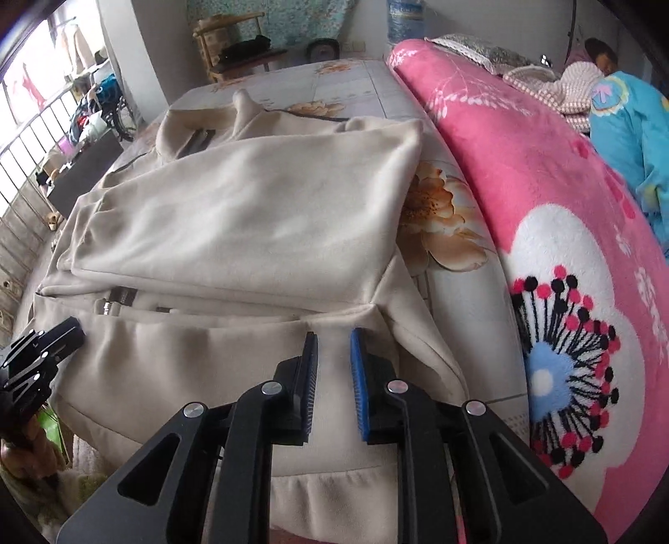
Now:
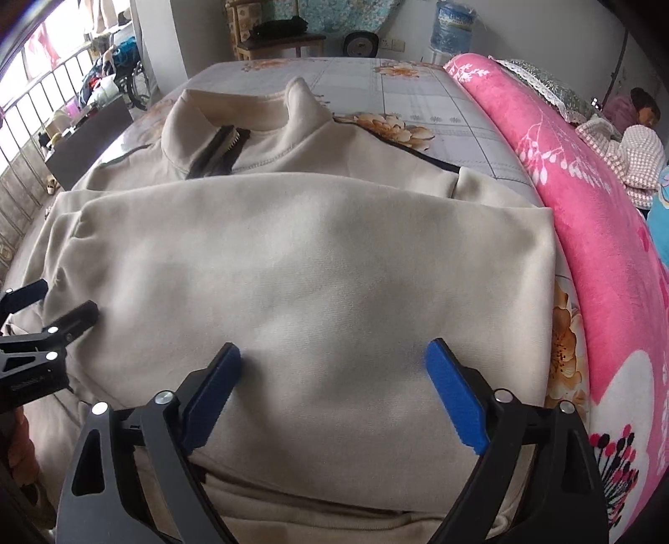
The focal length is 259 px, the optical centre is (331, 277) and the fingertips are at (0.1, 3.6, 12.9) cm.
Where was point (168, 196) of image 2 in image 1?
[163, 172]
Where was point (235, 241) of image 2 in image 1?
[201, 182]
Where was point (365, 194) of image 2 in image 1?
[272, 141]
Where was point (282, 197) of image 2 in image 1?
[227, 154]
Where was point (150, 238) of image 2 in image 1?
[152, 198]
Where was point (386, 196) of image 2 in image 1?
[285, 139]
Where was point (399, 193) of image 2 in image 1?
[295, 137]
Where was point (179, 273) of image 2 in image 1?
[169, 208]
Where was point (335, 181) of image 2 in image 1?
[257, 140]
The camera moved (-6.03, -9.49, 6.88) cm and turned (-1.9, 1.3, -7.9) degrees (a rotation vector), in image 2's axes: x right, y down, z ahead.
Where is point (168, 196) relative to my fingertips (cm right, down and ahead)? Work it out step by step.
Match in image 1: (163, 172)
Lens distortion: too large to triangulate
Depth ≈ 15.1 cm
Right of the camera ≈ -11.6 cm
Down from the camera ≈ -5.8 cm
From the fingertips = (right, down, depth) - fingertips = (-11.6, -5.8, 15.1) - (0.1, 3.6, 12.9) = (-11.7, -9.4, 2.2) cm
Between the fingers? no
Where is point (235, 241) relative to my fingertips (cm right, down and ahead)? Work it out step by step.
Match in image 1: (201, 182)
Lens distortion: too large to triangulate
Depth ≈ 14.0 cm
Right of the camera ≈ -5.5 cm
Down from the camera ≈ -2.1 cm
From the fingertips = (right, down, depth) - fingertips = (-5.5, -2.1, 14.0) - (0.1, 3.6, 12.9) = (-5.6, -5.7, 1.1) cm
Between the fingers? no
